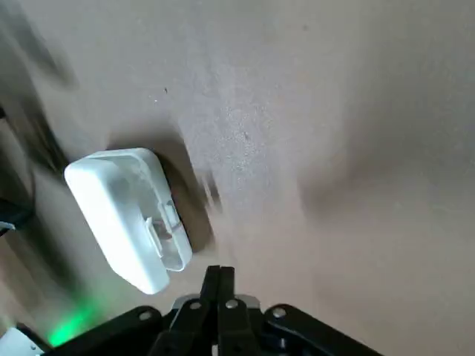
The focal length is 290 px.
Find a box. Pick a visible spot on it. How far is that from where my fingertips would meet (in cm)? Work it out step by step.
Where the fingertips would meet: at (222, 279), depth ≈ 15.6 cm
Box: at (122, 216), depth ≈ 20.3 cm
Forward = object depth - fingertip depth = 20.3 - 15.6 = 4.7 cm
Right of the fingertips ≈ -7.4 cm
Down from the fingertips ≈ -2.8 cm
Straight-line distance = sqrt(forward^2 + right^2 + down^2) = sqrt(4.7^2 + (-7.4)^2 + (-2.8)^2) = 9.2 cm
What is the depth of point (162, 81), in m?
0.185
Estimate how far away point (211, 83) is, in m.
0.170
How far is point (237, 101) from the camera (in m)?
0.168
